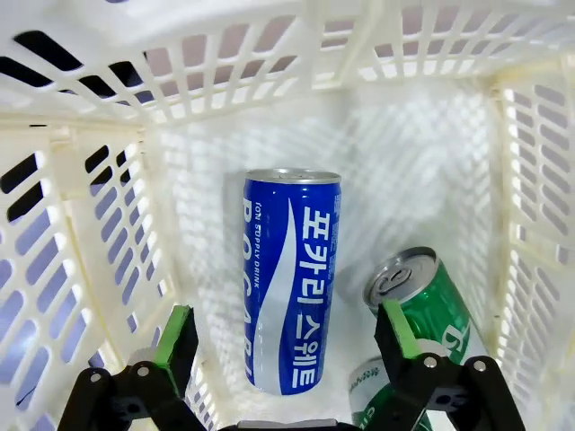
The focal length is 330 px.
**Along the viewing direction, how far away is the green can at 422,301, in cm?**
~16.5 centimetres

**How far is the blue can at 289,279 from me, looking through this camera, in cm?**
~15.2 centimetres

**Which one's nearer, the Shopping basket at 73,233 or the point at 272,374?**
The Shopping basket at 73,233

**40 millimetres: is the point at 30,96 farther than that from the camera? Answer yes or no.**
Yes

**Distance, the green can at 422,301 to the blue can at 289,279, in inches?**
~3.0 inches

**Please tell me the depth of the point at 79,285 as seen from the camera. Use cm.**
~11.6 centimetres

